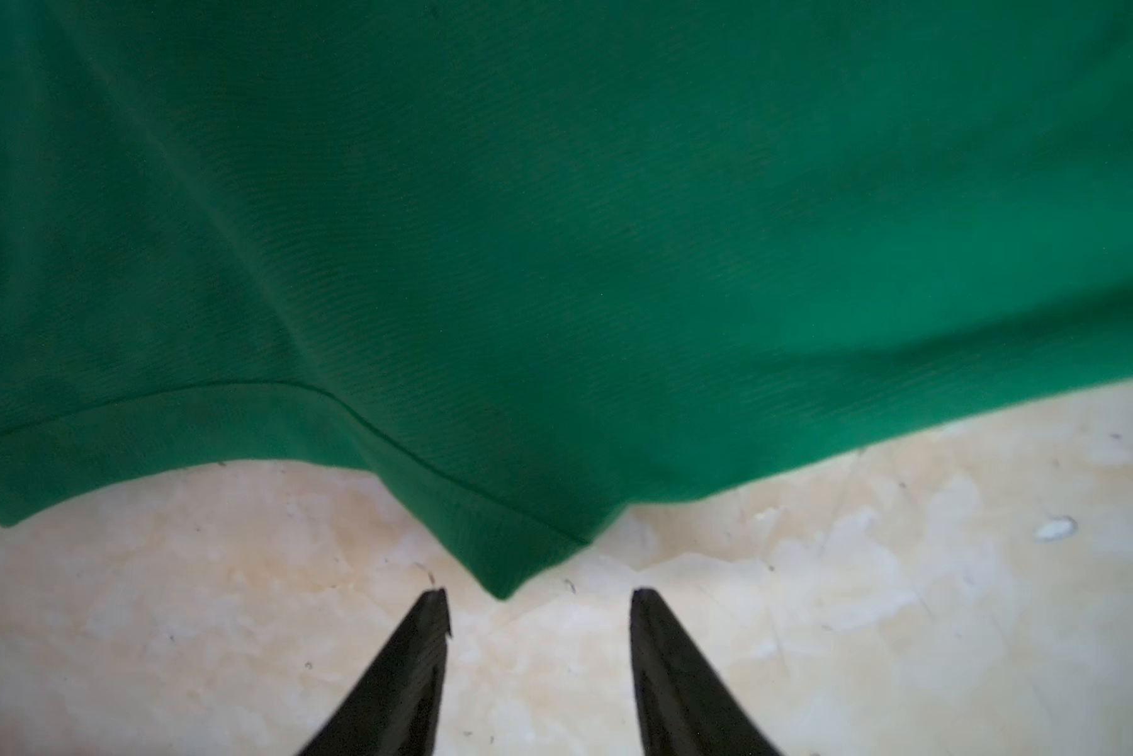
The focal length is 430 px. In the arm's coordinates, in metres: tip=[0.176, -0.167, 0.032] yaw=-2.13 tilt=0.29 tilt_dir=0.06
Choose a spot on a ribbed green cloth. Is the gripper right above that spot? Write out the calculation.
Ribbed green cloth: pixel (551, 258)
Going straight down, the gripper lands at: (546, 557)
Offset right in the picture ≈ 0.001 m
Offset up in the picture ≈ 0.072 m
Picture right, in the arm's axes = (cos(yaw), sin(yaw)) = (cos(-2.13), sin(-2.13)) = (-0.531, -0.848)
Picture up, in the arm's axes = (-sin(yaw), cos(yaw)) = (0.848, -0.531)
Move = offset right × picture right + offset up × picture up = 0.001 × (-0.531, -0.848) + 0.072 × (0.848, -0.531) = (0.061, -0.039) m
Target = tip + move = (0.176, -0.167) + (0.061, -0.039) = (0.237, -0.206) m
Distance to move = √(0.061² + (-0.039)²) = 0.072 m
Lined up (within 0.02 m)? 0.072 ≥ 0.02, so no
